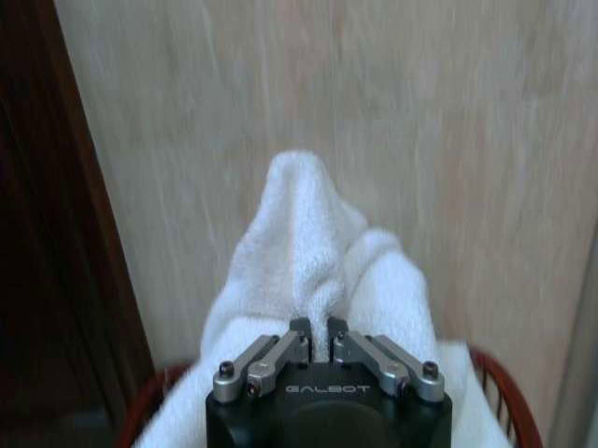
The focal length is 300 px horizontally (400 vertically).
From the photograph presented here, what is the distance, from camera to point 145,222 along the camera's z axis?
1.076 feet

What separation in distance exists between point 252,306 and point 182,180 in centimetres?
14.2

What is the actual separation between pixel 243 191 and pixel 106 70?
0.503 feet

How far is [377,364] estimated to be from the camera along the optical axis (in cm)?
13.9

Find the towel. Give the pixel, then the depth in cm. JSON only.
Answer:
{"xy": [304, 232], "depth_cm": 23.1}

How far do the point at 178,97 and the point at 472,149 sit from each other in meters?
0.28

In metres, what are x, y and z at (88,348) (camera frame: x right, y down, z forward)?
(-0.381, 0.159, 0.531)

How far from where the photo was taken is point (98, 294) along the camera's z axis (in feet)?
1.09

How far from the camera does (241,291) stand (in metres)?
0.24

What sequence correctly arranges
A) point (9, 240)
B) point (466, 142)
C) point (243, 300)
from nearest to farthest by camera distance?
point (243, 300)
point (466, 142)
point (9, 240)

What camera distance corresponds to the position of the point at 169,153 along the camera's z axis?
0.996 feet

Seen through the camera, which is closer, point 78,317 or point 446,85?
point 446,85

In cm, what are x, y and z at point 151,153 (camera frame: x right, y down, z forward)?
(-15.3, -5.8, 30.5)

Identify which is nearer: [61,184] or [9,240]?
[61,184]

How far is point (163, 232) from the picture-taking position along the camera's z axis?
0.33 metres

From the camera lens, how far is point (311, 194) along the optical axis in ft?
0.78

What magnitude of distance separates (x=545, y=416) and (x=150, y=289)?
0.48 meters

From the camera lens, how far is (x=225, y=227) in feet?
1.06
